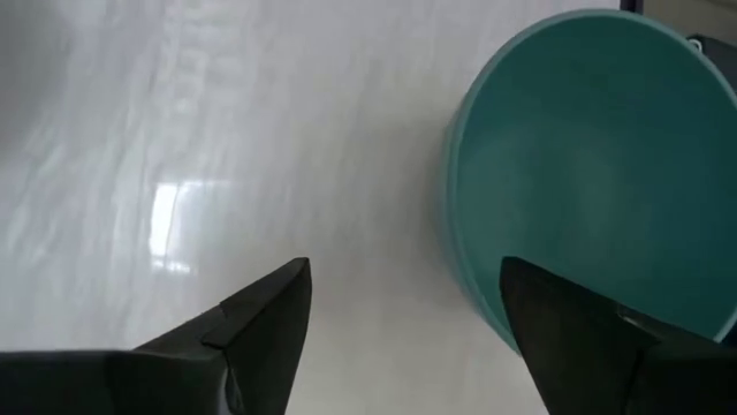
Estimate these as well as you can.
Q1. Tell me how far it is between the spot at pixel x=418, y=89 and the spot at pixel x=138, y=70.
A: 5.3 inches B: 23.7 inches C: 11.2 inches
A1. A

Q2. Need depth of the spot at pixel x=651, y=77 from the camera.
A: 6.7 inches B: 3.2 inches
A2. A

Q3. The spot at pixel x=572, y=324 and the spot at pixel x=703, y=223: distance?
A: 8.5 inches B: 4.2 inches C: 6.0 inches
A3. C

